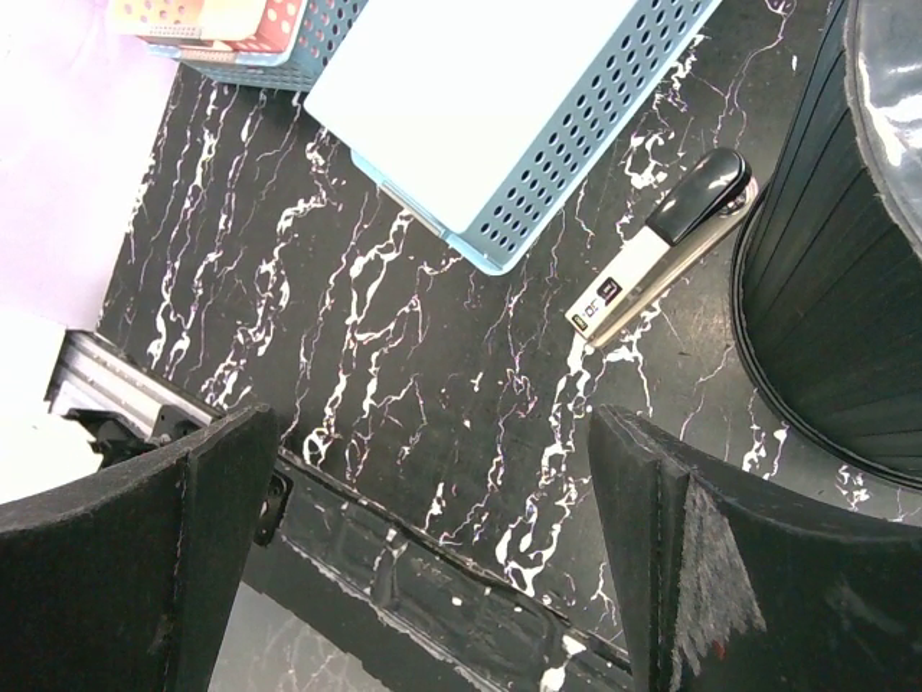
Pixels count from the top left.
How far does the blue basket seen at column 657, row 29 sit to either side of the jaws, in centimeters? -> My estimate is 14.4 cm right.
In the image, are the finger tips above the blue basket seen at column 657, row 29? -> No.
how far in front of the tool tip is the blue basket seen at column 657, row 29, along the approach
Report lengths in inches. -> That'd be 12.6 in.
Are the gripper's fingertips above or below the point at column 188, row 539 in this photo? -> In the photo, the gripper's fingertips are above the point at column 188, row 539.
